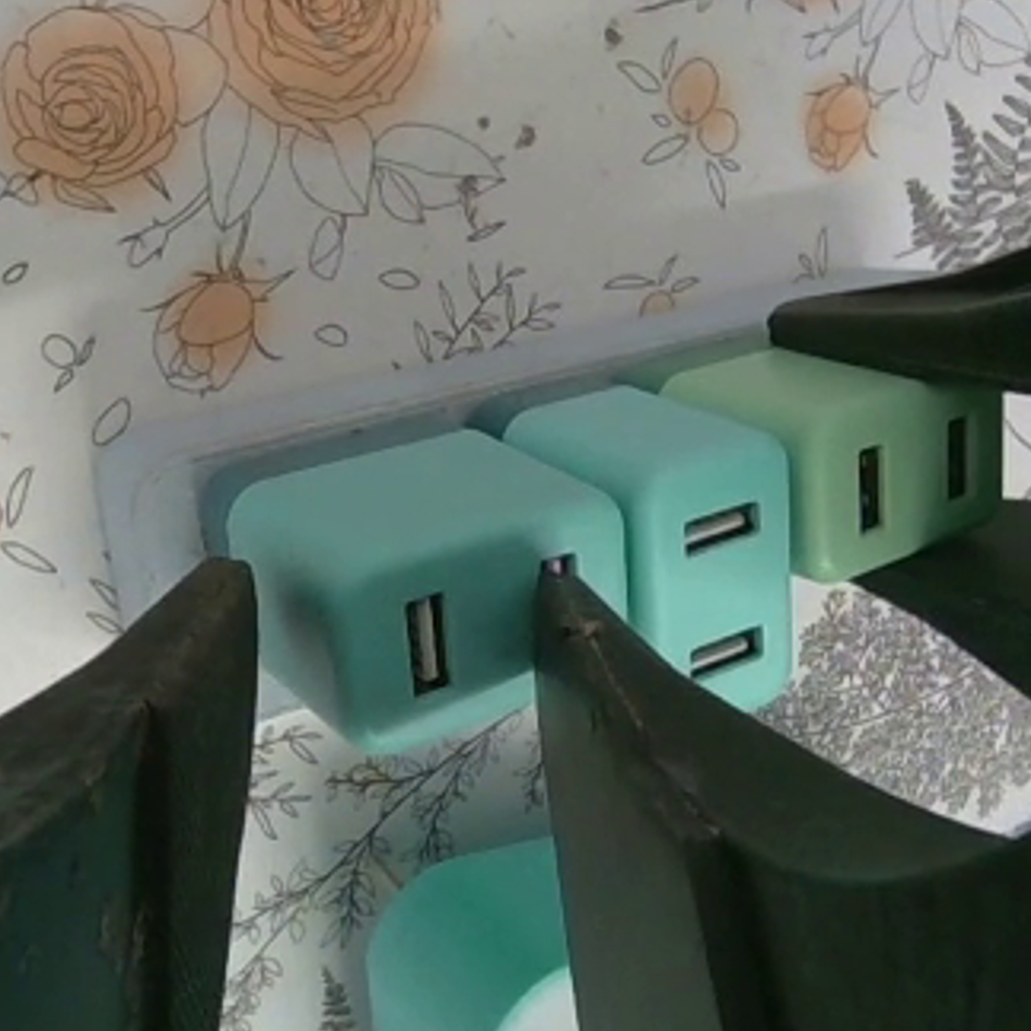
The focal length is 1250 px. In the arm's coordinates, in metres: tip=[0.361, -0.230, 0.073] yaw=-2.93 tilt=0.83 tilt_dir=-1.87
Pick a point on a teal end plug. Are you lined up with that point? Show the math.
Teal end plug: pixel (408, 580)
Going straight down, the gripper lands at: (389, 592)
Offset right in the image ~ -0.001 m
Offset up in the image ~ 0.003 m
Image right, in the arm's axes = (cos(yaw), sin(yaw)) = (cos(-2.93), sin(-2.93)) = (-0.978, -0.210)
Image up, in the arm's axes = (-sin(yaw), cos(yaw)) = (0.210, -0.978)
Move = offset right * image right + offset up * image up = -0.001 * (-0.978, -0.210) + 0.003 * (0.210, -0.978) = (0.002, -0.003) m
Target = tip + move = (0.361, -0.230) + (0.002, -0.003) = (0.363, -0.233) m
Distance to move = sqrt(0.002**2 + (-0.003)**2) = 0.004 m
Lined up (within 0.02 m)? 0.004 < 0.02, so yes
